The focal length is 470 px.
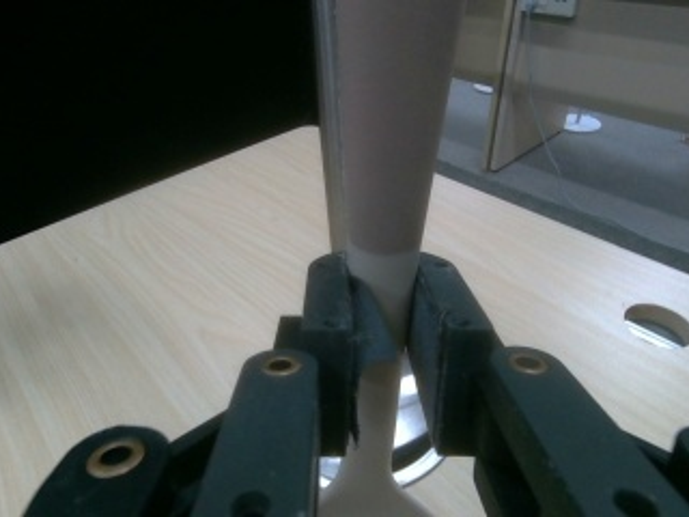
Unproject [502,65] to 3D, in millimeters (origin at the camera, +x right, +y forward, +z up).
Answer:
(530, 1574, 647)

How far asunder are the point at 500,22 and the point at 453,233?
4.416 ft

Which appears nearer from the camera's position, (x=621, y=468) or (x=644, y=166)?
(x=621, y=468)

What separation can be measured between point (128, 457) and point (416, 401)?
0.28 meters

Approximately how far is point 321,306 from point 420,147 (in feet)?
0.10

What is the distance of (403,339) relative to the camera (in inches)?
3.82

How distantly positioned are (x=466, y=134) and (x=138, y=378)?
2000 millimetres

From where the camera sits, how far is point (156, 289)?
0.44m

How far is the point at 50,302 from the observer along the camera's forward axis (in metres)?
0.43

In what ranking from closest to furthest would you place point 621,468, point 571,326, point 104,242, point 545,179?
1. point 621,468
2. point 571,326
3. point 104,242
4. point 545,179

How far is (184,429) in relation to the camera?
1.060ft

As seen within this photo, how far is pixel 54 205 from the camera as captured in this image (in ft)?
2.31

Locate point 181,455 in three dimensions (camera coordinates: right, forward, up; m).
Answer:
(-0.022, 0.062, -0.026)

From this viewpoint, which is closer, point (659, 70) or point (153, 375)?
point (153, 375)

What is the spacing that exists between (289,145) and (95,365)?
16.11 inches

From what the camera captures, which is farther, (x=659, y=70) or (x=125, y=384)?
(x=659, y=70)

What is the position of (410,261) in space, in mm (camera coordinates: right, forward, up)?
(12, 86, -1)

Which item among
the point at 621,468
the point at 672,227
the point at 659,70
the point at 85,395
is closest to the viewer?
the point at 621,468

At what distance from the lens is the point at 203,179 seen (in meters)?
0.61

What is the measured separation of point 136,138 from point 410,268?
2.471 ft

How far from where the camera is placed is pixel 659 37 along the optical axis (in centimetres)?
126.9

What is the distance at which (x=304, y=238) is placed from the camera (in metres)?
0.49

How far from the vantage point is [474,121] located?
7.281 ft
